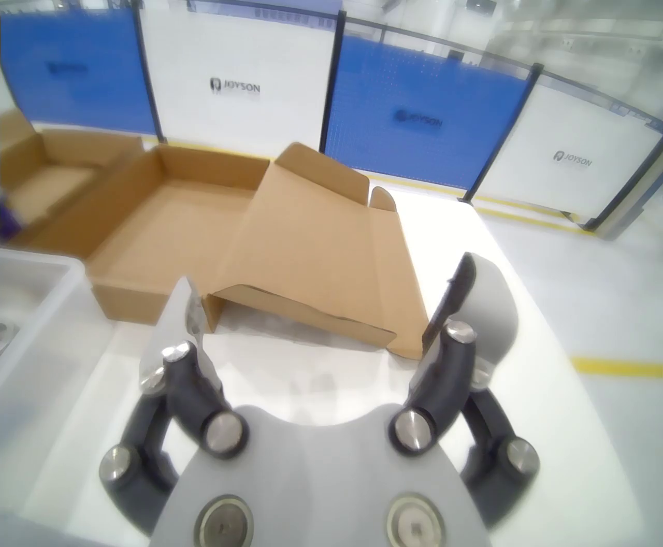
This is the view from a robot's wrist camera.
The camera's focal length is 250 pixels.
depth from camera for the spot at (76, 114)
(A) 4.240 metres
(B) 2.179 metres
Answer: B
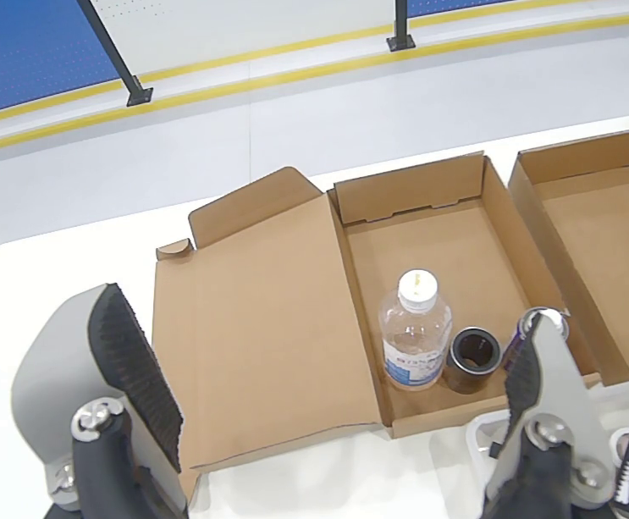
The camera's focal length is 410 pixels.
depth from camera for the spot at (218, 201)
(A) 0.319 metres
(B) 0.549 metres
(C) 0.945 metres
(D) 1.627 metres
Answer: B
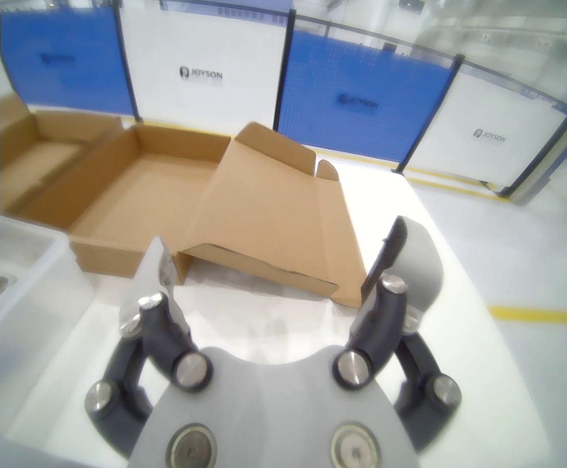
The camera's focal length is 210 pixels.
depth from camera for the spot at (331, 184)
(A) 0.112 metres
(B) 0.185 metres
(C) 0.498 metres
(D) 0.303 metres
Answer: C
